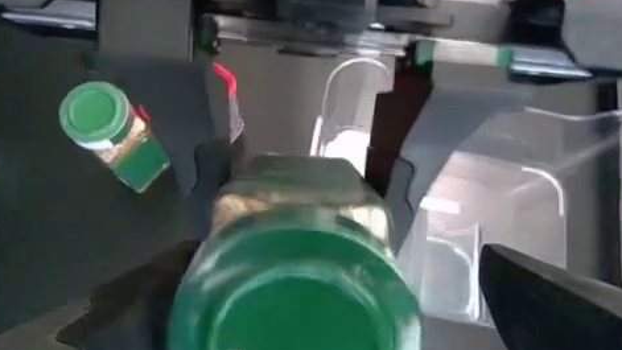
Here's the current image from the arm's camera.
The nearer to the camera, of the spot at pixel (x=505, y=62) and the green lid at (x=293, y=334), is the green lid at (x=293, y=334).
Behind the spot at pixel (x=52, y=19), at a greater camera distance, sits the spot at pixel (x=34, y=65), by 31.3 cm.
The z-distance from the camera to the spot at pixel (x=557, y=291) is 7.7 cm.
From the viewpoint of this photo, the spot at pixel (x=522, y=338) is 8.8 cm away.
From the viewpoint of this photo, the spot at pixel (x=221, y=291) is 7.1 cm away.
In this image, the depth of the spot at pixel (x=353, y=241) is roughly 7.3 cm.
